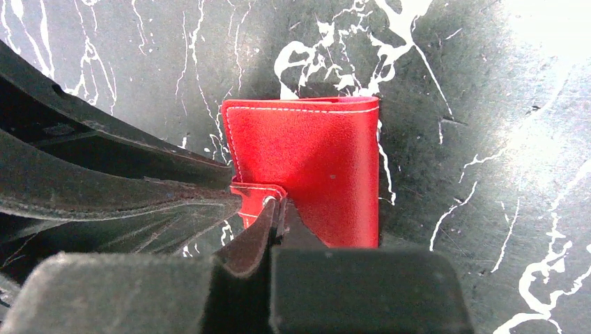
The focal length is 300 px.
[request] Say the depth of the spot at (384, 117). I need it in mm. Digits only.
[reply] 133
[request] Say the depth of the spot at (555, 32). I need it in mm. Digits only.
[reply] 98
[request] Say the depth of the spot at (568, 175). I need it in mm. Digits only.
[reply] 112
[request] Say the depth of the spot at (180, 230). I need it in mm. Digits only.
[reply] 130
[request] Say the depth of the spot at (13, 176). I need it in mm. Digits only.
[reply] 62
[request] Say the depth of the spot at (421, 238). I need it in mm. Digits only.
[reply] 150
